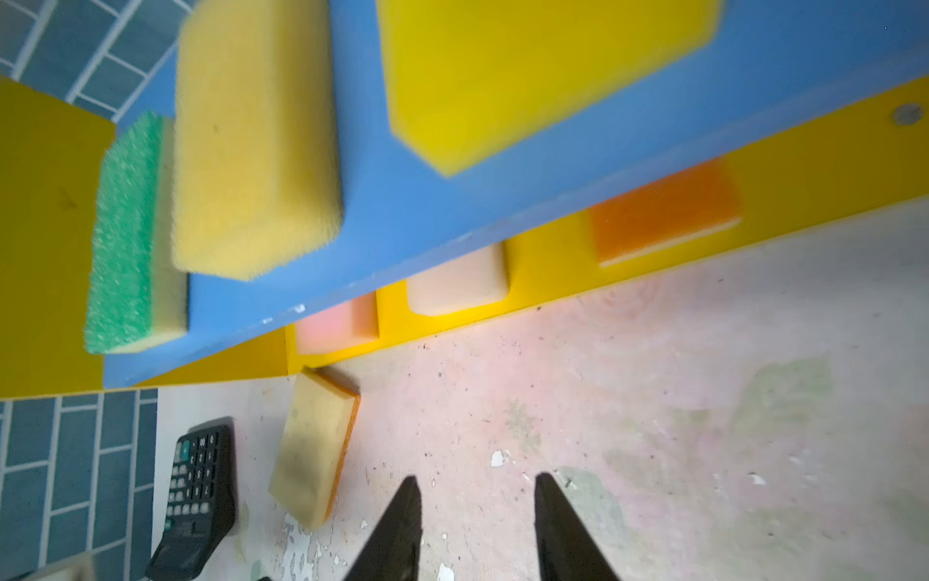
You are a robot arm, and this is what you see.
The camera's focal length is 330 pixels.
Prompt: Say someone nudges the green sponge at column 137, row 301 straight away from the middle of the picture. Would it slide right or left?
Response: Left.

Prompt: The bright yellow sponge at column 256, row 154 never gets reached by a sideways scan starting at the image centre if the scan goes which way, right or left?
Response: Right.

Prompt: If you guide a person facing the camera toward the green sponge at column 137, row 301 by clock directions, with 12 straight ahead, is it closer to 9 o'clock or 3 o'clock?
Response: 3 o'clock.

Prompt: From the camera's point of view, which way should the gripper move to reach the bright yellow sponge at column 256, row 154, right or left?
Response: Left.

